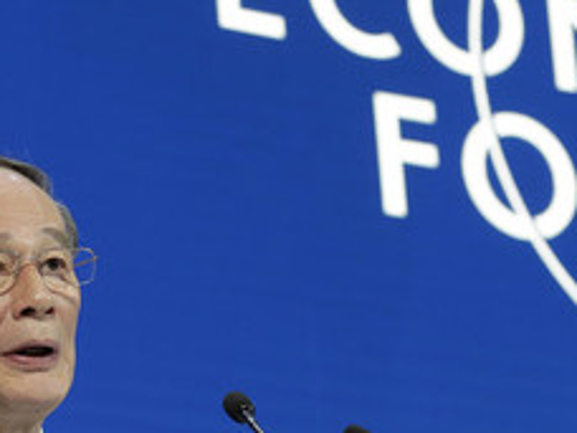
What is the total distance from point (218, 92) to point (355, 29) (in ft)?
1.36

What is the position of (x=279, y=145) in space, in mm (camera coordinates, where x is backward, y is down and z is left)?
(-8419, -125, 16)

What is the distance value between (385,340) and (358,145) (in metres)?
0.40

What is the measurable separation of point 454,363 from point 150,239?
683 millimetres

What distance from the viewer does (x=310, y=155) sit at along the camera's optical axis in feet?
27.8

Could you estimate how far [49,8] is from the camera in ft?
26.8

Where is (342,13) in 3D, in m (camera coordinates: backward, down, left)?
(-8.70, -0.37, -0.10)

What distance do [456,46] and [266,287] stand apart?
843 mm

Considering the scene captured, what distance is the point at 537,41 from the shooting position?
901cm

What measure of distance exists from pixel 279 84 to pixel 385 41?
1.06 ft

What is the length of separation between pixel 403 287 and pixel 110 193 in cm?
68

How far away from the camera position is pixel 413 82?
28.6 ft

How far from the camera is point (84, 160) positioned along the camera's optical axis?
8016 mm

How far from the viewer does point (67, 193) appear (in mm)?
7926

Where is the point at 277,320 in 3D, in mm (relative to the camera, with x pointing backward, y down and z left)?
(-8202, 179, 20)

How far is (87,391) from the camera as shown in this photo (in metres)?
7.78

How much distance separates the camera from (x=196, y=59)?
839 cm

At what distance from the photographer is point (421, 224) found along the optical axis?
28.1ft
